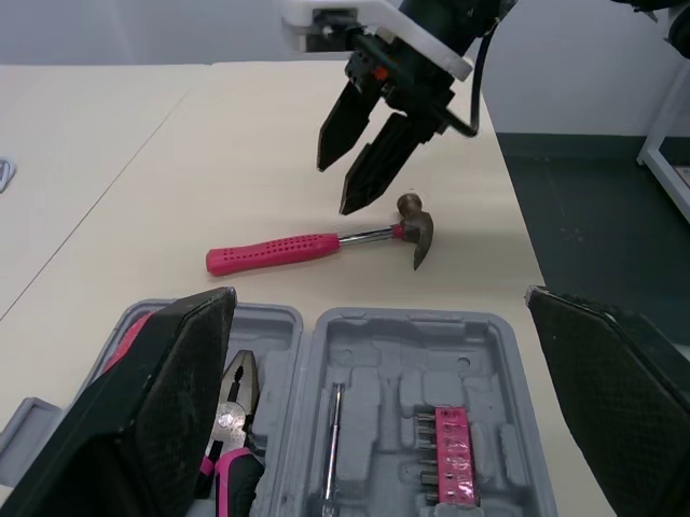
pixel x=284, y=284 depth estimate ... 31.7 cm
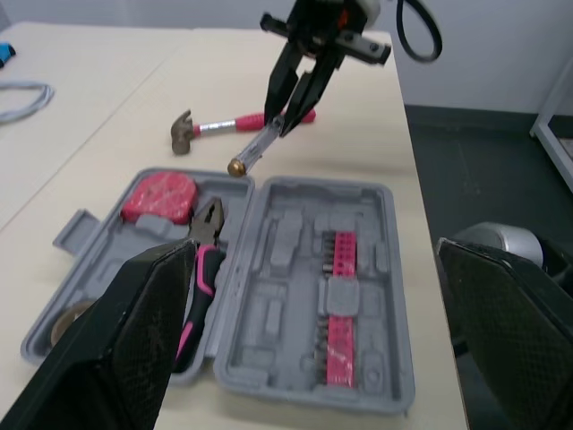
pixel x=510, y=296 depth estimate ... 7.0 cm
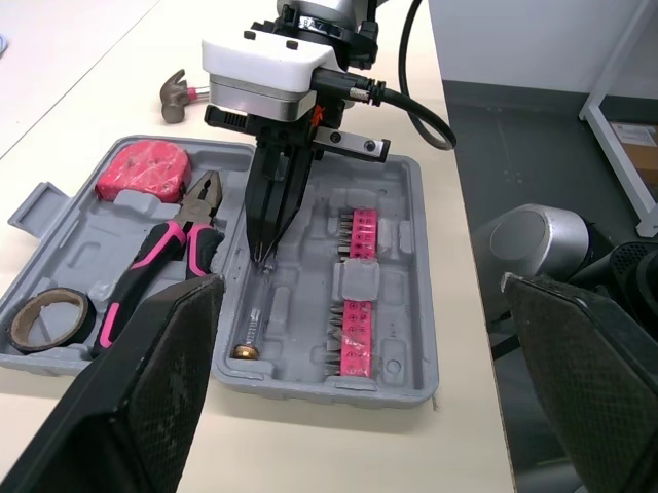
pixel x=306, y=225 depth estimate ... 27.6 cm
